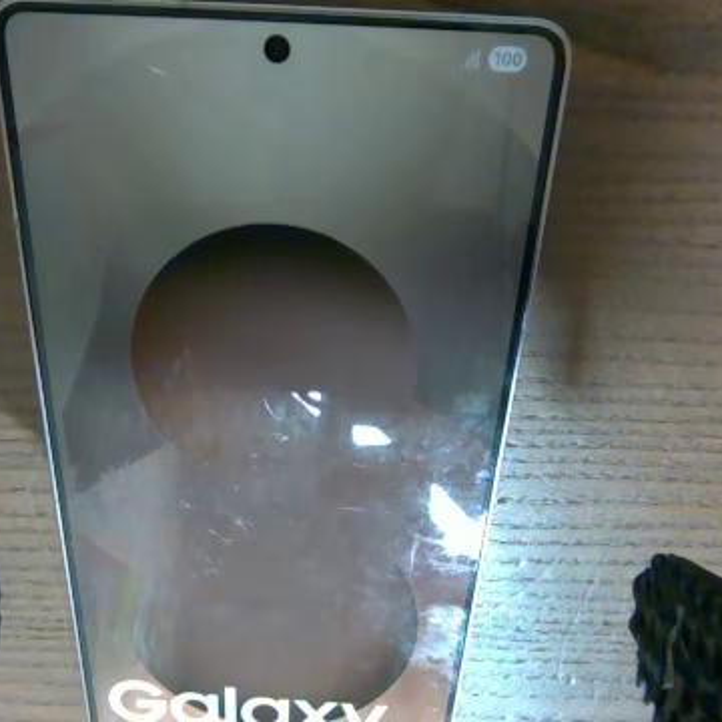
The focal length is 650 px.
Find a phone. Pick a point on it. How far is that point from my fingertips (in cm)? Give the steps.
Where the fingertips would meet: pixel (319, 592), depth ~ 9.5 cm
Phone: pixel (283, 159), depth ~ 9.1 cm
Forward = object depth - fingertip depth = 9.1 - 9.5 = -0.4 cm
Right of the fingertips ~ -0.5 cm
Down from the fingertips ~ -6.2 cm
Straight-line distance = sqrt(forward**2 + right**2 + down**2) = sqrt((-0.4)**2 + (-0.5)**2 + (-6.2)**2) = 6.2 cm
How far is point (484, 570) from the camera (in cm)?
13.2
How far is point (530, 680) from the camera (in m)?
0.14
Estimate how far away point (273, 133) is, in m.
0.09
